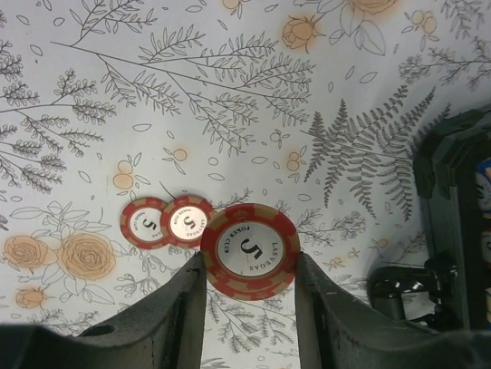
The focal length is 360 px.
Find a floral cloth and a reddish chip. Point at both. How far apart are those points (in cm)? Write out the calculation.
Floral cloth: at (298, 106), depth ≈ 23.6 cm
Reddish chip: at (140, 228), depth ≈ 25.2 cm
Difference across the image ≈ 13.7 cm
Depth difference = 25.2 - 23.6 = 1.6 cm
Distance = sqrt(difference across the image^2 + depth difference^2) = sqrt(13.7^2 + 1.6^2) = 13.8 cm
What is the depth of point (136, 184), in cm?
24.0
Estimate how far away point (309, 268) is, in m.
0.123
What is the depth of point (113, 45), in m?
0.204
